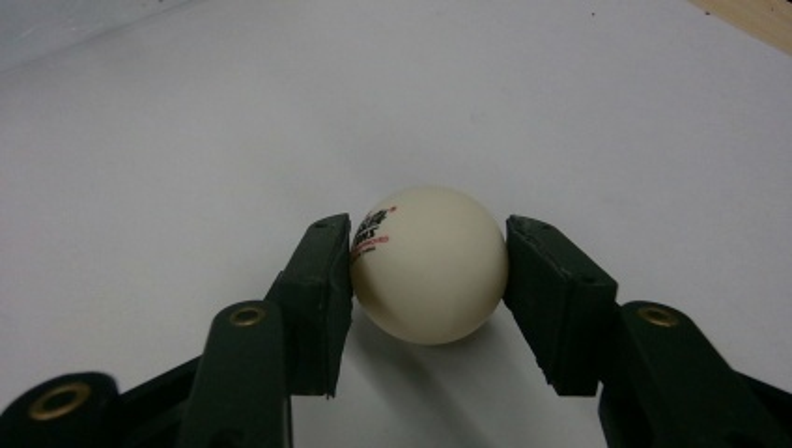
What's the actual width across the white ball? Roughly is fine. 3 cm
Give me the depth of the white ball. Roughly is fine. 7 cm
